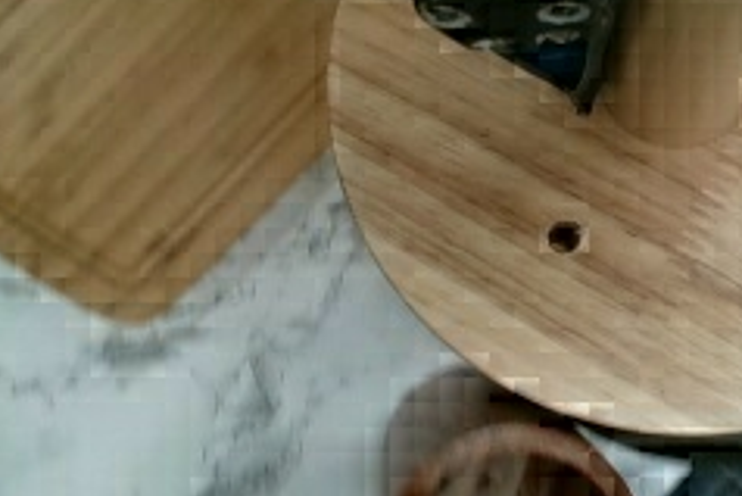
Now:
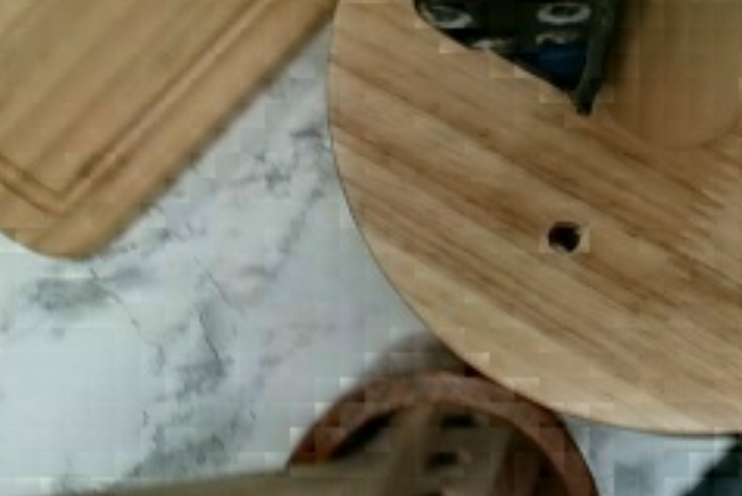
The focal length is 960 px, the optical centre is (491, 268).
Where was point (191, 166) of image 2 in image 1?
[241, 239]
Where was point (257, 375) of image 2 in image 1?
[303, 412]
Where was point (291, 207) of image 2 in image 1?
[330, 269]
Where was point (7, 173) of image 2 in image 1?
[79, 253]
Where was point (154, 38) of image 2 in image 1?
[209, 128]
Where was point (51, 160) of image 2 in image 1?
[119, 237]
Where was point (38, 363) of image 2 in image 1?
[107, 414]
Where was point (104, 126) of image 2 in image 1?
[167, 205]
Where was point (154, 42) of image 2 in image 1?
[209, 130]
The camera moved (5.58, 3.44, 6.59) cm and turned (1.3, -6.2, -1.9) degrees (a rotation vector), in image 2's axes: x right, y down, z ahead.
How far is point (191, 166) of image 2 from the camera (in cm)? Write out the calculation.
In image 1: (241, 239)
Lens distortion: small
With the camera's turn undone = (241, 239) rotated by (-1.3, 6.2, 1.9) degrees = (350, 255)
Disparity in x = 350 - 191 = 159 px
Pixels from centre = 350 - 491 = -141 px
Depth = (focal length * move right - pixels from centre * move ahead) / disparity = (960 * 5.58 - (-141) * 6.59) / 159 = (5356.8 - (-929.19)) / 159 = 6285.99 / 159 = 39.5 cm
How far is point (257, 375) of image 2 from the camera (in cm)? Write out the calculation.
In image 1: (303, 412)
Lens distortion: small
With the camera's turn undone = (303, 412) rotated by (-1.3, 6.2, 1.9) degrees = (404, 427)
Disparity in x = 404 - 257 = 147 px
Pixels from centre = 404 - 491 = -87 px
Depth = (focal length * move right - pixels from centre * move ahead) / disparity = (960 * 5.58 - (-87) * 6.59) / 147 = (5356.8 - (-573.33)) / 147 = 5930.13 / 147 = 40.3 cm
